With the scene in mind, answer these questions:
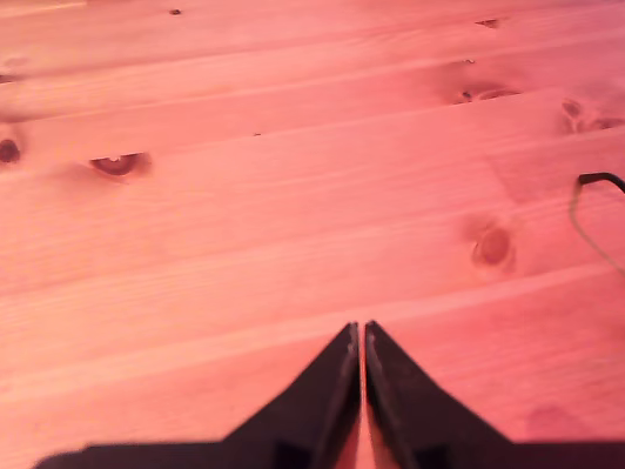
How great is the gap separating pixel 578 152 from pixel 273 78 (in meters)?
0.192

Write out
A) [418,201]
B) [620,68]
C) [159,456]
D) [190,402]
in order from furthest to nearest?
[620,68] > [418,201] > [190,402] > [159,456]

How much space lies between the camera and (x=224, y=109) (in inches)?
13.18

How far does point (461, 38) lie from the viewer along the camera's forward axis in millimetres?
355

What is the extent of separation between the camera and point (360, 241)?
26.7 cm

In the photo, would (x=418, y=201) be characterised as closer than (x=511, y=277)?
No

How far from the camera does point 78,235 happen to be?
28.6 centimetres

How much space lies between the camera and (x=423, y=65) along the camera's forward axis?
0.343 m

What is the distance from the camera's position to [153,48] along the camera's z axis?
0.379 m

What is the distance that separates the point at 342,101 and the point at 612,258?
0.176m

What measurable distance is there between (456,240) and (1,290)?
0.224m

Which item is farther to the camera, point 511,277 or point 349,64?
point 349,64

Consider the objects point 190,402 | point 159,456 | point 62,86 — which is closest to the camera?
point 159,456

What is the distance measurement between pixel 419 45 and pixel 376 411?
0.303m

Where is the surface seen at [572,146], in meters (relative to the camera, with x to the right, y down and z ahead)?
(0.145, -0.049, 0.289)

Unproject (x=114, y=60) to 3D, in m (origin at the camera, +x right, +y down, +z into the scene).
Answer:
(-0.136, -0.120, 0.375)

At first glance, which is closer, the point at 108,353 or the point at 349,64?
the point at 108,353

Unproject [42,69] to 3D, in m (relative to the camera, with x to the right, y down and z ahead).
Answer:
(-0.184, -0.113, 0.376)

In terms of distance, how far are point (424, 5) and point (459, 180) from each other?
169 mm

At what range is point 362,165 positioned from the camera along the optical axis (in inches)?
11.68

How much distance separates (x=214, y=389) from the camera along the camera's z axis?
0.230 meters

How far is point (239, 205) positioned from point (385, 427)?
206 millimetres

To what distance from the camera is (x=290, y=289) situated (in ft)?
0.834
